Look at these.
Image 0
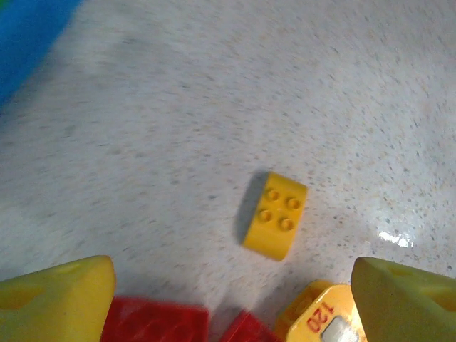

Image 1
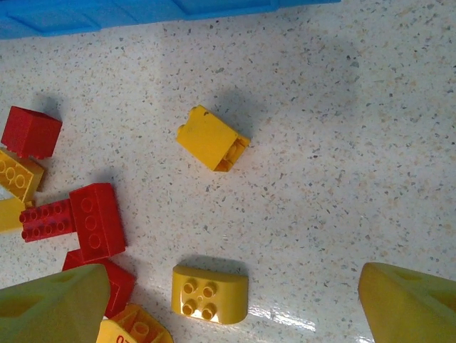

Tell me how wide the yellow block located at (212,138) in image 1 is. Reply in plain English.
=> Probably around 3.1 centimeters.
